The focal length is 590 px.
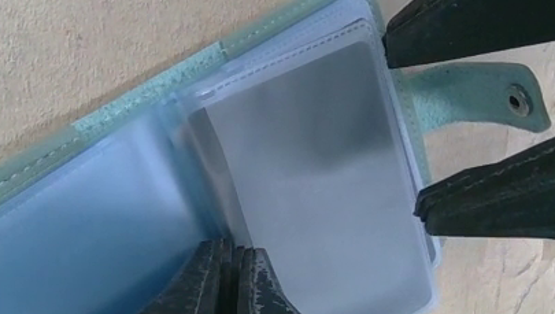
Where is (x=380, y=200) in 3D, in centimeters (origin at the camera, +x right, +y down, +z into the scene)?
(2.9, 1.3, 17.0)

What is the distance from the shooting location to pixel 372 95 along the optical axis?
0.16 metres

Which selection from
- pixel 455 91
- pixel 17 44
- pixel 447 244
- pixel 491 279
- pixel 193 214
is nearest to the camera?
pixel 17 44

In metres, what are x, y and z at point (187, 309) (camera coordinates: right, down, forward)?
(-0.015, 0.025, 0.097)

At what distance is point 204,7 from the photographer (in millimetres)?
151

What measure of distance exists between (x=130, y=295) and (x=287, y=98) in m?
0.06

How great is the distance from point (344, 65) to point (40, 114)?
78 mm

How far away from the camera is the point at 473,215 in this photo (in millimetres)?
130

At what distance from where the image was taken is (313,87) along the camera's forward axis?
156 millimetres

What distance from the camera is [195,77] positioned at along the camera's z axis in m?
0.15

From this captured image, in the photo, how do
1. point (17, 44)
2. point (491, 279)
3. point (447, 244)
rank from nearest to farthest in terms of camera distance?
point (17, 44) → point (447, 244) → point (491, 279)

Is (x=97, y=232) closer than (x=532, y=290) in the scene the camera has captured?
Yes

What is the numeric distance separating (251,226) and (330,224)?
0.02 meters

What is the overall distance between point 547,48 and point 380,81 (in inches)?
5.28

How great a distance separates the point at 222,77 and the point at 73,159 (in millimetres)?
42

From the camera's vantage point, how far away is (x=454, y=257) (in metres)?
0.23

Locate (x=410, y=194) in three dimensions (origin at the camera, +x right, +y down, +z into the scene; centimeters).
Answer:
(3.9, 1.1, 17.6)

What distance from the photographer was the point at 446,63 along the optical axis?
0.19 m

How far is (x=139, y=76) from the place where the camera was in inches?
5.55

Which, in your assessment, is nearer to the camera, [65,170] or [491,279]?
[65,170]

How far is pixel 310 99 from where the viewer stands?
0.512ft

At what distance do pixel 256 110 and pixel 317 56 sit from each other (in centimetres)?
2.2

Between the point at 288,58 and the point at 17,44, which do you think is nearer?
the point at 17,44
